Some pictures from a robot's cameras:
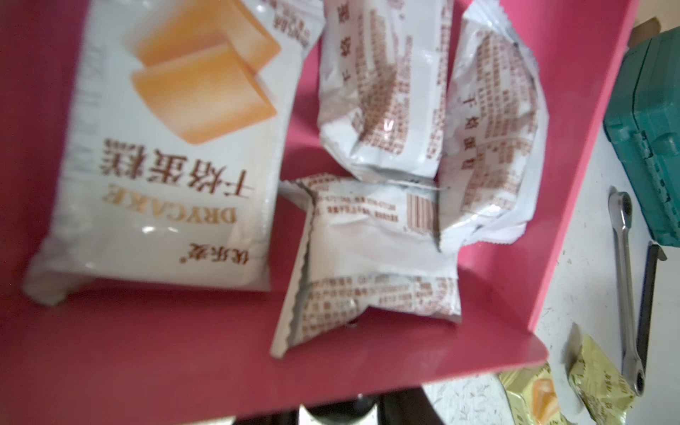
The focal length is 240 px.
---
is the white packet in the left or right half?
left
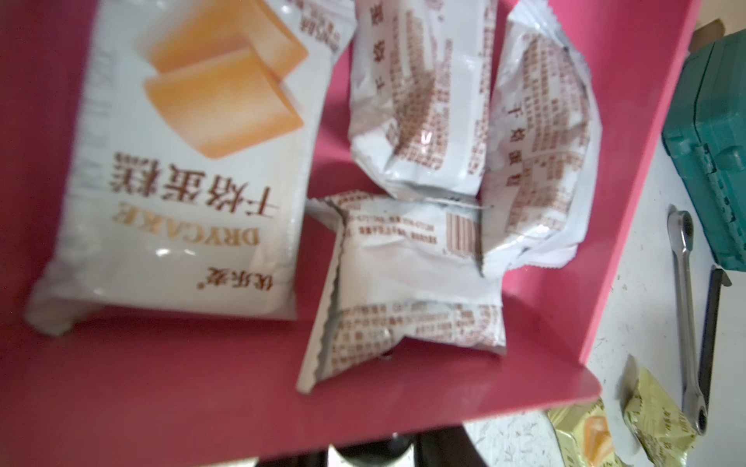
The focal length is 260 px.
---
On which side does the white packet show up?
left
